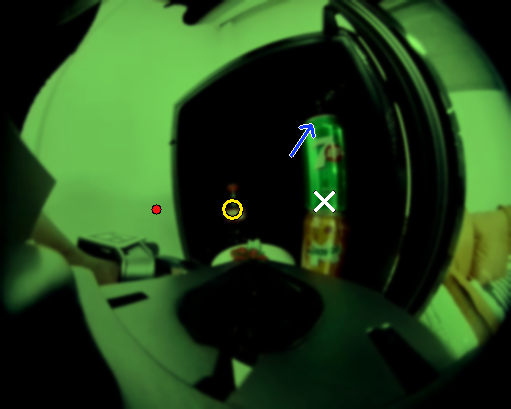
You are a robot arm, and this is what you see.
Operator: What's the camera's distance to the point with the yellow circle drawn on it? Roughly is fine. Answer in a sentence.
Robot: Seen from the camera, the point with the yellow circle drawn on it lies at a depth of 291 millimeters.
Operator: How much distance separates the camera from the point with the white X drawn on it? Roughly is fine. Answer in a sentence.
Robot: Looking through the camera, the point with the white X drawn on it is about 117 millimeters away.
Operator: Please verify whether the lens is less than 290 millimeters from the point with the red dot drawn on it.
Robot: No
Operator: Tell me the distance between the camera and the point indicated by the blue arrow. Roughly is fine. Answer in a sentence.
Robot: From where the picture was taken, the point indicated by the blue arrow is about 117 millimeters away.
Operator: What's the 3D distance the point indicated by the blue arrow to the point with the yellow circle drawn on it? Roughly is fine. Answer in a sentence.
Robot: In the real scene, the point indicated by the blue arrow and the point with the yellow circle drawn on it are separated by 236 millimeters, point to point.
